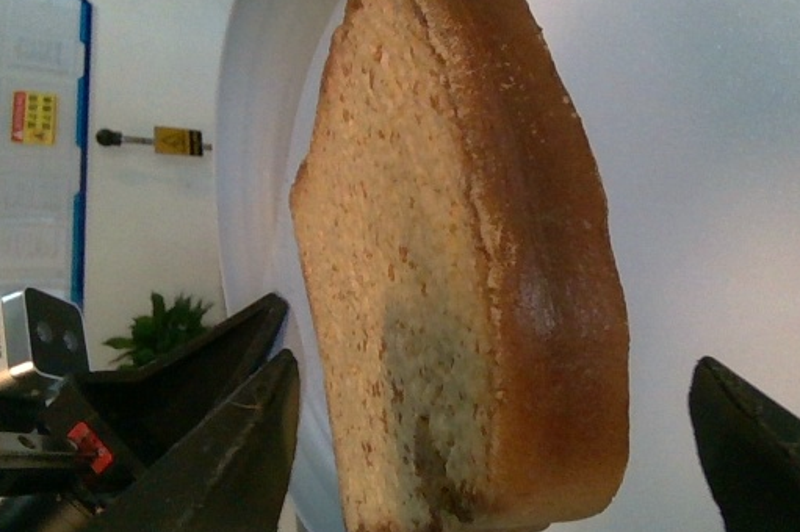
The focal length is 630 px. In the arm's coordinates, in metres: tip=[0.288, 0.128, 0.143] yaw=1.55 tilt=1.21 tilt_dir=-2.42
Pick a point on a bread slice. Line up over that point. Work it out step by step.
Bread slice: at (461, 274)
Spot straight below the gripper: (487, 375)
Error right in the image ≈ 0.017 m, after correcting for the viewing angle (in raw pixels, the point is left of the landing spot)
Error up in the image ≈ 0.012 m
Image right, in the arm's axes = (cos(yaw), sin(yaw)) = (cos(1.55), sin(1.55)) = (0.021, 1.000)
Image up, in the arm's axes = (-sin(yaw), cos(yaw)) = (-1.000, 0.021)
Move = error right × image right + error up × image up = 0.017 × (0.021, 1.000) + 0.012 × (-1.000, 0.021) = (-0.012, 0.017) m
Goal = tip + move = (0.288, 0.128) + (-0.012, 0.017) = (0.276, 0.145) m
Distance to move = √((-0.012)² + 0.017²) = 0.021 m
Lined up before moving (within 0.02 m)? 0.021 ≥ 0.02, so no
